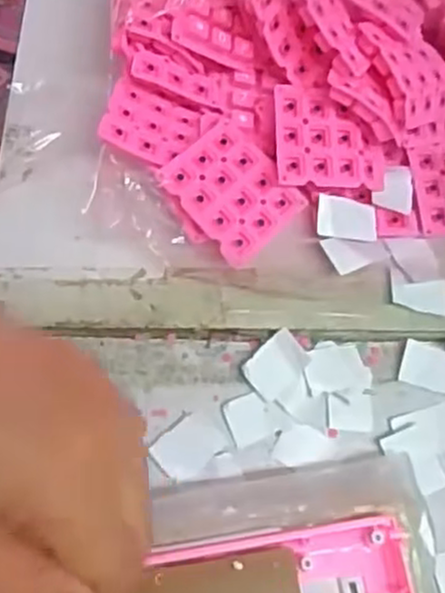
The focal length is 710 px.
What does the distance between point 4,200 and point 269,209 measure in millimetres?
134

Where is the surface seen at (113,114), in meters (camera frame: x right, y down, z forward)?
(-0.054, -0.090, 0.341)

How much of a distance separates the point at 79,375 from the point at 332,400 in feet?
0.462

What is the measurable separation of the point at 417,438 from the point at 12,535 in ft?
0.636

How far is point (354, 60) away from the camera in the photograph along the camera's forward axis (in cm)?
32.8

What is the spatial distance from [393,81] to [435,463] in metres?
0.178

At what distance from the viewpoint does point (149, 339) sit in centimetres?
34.7

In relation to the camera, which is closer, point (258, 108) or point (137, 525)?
point (137, 525)

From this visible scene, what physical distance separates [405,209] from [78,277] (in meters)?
0.164

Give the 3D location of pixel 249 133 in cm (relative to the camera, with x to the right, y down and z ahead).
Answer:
(1.4, -8.3, 35.2)

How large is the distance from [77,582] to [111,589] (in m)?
0.012

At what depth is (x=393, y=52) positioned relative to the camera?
33.8 centimetres

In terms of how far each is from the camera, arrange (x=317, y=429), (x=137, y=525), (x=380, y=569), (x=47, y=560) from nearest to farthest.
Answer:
(x=47, y=560), (x=137, y=525), (x=380, y=569), (x=317, y=429)

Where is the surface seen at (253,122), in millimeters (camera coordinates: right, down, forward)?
(16, -90, 357)

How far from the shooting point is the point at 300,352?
34.0cm

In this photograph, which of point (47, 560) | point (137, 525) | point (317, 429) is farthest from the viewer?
point (317, 429)

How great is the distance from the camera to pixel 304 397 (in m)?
0.339

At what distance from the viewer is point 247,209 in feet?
1.118

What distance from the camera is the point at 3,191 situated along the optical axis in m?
0.358

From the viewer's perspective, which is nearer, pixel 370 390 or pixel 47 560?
pixel 47 560

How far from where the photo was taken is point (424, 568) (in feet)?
0.985

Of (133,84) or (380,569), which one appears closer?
(380,569)

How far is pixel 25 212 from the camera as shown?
0.355 metres
